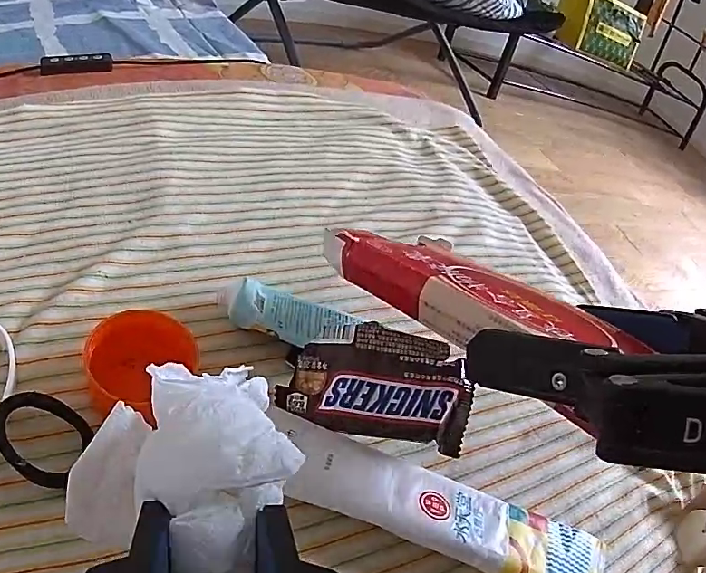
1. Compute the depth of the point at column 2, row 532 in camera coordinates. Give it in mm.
approximately 151 millimetres
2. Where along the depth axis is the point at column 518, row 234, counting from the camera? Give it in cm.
approximately 42.2 centimetres
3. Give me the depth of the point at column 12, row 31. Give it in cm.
approximately 56.5 centimetres
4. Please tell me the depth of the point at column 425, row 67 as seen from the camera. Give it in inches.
approximately 70.3 inches
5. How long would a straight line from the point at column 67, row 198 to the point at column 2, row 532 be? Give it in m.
approximately 0.195 metres
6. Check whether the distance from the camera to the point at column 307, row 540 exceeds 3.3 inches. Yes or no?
yes
